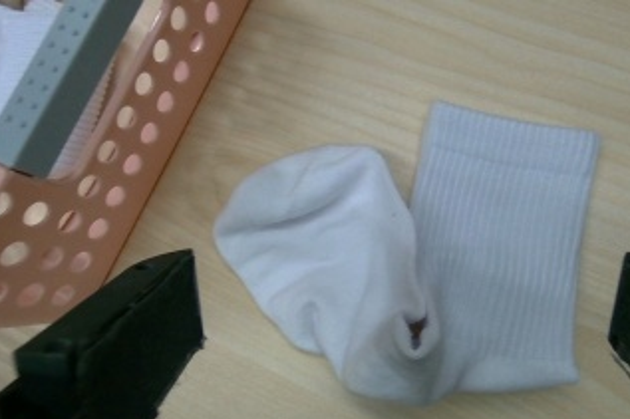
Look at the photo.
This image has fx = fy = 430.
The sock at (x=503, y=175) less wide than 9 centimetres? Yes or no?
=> Yes.
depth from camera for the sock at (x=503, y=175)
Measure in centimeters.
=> 18.6
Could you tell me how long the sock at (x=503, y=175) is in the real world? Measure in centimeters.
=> 11.5
